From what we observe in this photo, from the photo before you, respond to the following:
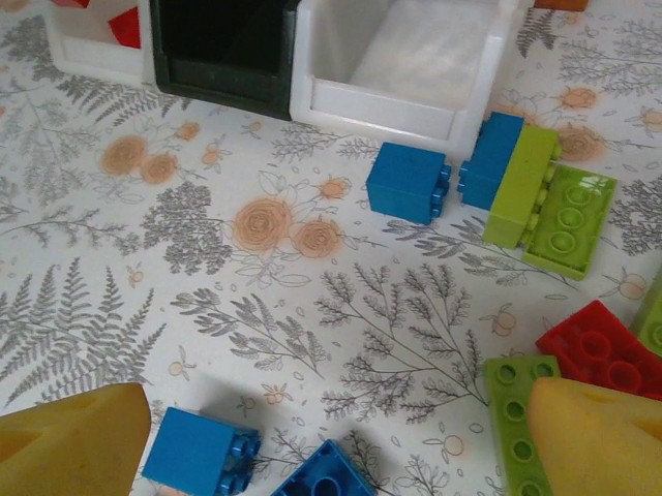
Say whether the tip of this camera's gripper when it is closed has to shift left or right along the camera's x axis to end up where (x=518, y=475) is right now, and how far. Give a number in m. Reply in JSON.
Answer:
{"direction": "right", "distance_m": 0.077}

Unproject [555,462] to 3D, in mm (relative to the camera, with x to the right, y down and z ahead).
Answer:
(47, 45, 84)

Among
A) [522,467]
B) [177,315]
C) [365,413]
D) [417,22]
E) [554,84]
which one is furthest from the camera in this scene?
[417,22]

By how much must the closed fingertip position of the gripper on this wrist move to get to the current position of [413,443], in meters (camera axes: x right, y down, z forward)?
(0.038, 0.061, 0.105)

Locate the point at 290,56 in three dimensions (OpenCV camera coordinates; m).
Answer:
(-0.028, -0.121, 0.254)

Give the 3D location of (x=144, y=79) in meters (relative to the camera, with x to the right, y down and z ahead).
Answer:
(-0.149, -0.133, 0.315)

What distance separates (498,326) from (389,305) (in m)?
0.059

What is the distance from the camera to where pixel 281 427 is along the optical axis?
21.3cm

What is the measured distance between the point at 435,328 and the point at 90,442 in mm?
179

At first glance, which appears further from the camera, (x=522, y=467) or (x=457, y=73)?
(x=457, y=73)

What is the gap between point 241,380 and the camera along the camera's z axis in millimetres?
228

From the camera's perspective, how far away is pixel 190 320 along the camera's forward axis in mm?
251

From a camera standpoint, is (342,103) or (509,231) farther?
(342,103)

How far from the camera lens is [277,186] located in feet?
0.930

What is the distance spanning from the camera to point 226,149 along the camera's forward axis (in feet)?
1.011

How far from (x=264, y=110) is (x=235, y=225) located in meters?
0.083

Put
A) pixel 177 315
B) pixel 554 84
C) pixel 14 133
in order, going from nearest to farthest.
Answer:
pixel 177 315 → pixel 554 84 → pixel 14 133

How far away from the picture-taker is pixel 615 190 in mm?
235

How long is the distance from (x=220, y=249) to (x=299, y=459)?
13.8 cm

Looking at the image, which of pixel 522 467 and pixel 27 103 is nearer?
pixel 522 467

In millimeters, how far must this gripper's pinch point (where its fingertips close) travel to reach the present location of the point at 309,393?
133

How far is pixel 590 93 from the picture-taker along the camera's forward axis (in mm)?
269

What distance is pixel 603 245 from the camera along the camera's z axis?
0.223 metres

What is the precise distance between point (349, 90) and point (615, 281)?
0.613 feet

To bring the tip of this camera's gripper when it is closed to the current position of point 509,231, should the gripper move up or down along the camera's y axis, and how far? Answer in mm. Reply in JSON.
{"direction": "up", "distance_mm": 44}

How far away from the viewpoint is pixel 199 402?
0.745 ft

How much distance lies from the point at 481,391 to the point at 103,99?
15.24 inches
